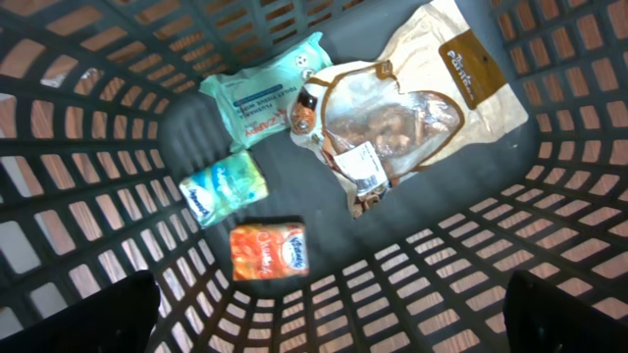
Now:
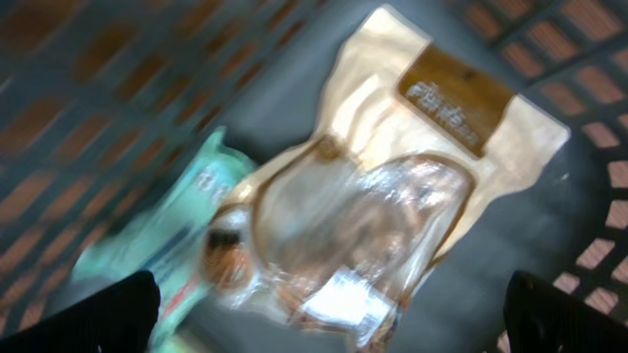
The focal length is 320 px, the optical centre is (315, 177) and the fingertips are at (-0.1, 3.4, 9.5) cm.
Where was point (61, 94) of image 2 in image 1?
out of view
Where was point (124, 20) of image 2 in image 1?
out of view
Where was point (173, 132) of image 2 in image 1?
[301, 19]
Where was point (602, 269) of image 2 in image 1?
[512, 196]
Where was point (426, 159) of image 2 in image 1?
[441, 97]
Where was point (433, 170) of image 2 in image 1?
[442, 106]
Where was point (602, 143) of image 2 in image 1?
[543, 128]
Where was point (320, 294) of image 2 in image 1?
[349, 153]
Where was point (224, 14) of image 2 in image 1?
out of view
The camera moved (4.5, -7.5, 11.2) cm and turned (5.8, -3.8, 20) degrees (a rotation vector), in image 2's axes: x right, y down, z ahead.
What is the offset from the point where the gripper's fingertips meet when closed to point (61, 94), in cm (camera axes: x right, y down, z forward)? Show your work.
Same point in image 1: out of view, so can't triangulate
Depth: about 11.1 cm
Right of the camera: about -9.0 cm
Down from the camera: about -2.9 cm
Offset = (right, down, depth) - fingertips = (-9.0, -2.9, 11.1) - (-0.1, 3.4, 9.5) = (-8.9, -6.3, 1.6) cm
Would closing now pinch that exact spot? no
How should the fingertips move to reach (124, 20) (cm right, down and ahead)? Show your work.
Same point in image 1: out of view, so can't triangulate
Depth: about 10.9 cm
Right of the camera = (x - centre x) * depth / focal length = (124 - 315) * 10.9 / 320 = -6.5 cm
Down from the camera = (y - centre y) * depth / focal length = (20 - 177) * 10.9 / 320 = -5.3 cm
Offset = (right, down, depth) - fingertips = (-6.5, -5.3, 10.9) - (-0.1, 3.4, 9.5) = (-6.4, -8.7, 1.4) cm
Would closing now pinch that exact spot? no
